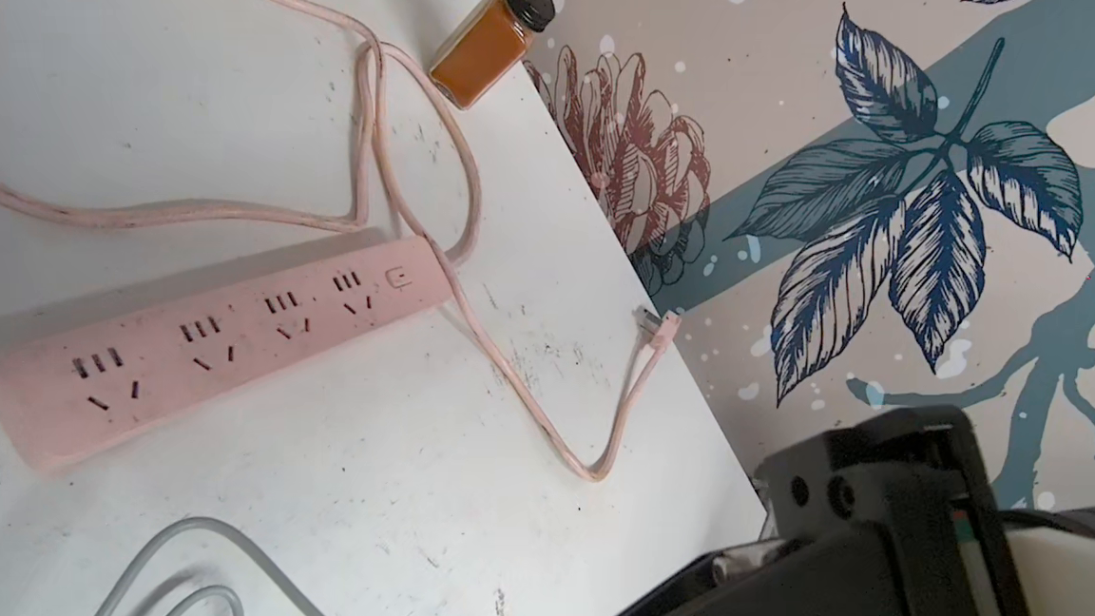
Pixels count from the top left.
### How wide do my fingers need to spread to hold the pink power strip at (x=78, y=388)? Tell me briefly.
The real width of the pink power strip at (x=78, y=388) is roughly 1.7 in.

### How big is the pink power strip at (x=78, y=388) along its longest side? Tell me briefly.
Measured along its longest side, the pink power strip at (x=78, y=388) is about 8.8 in.

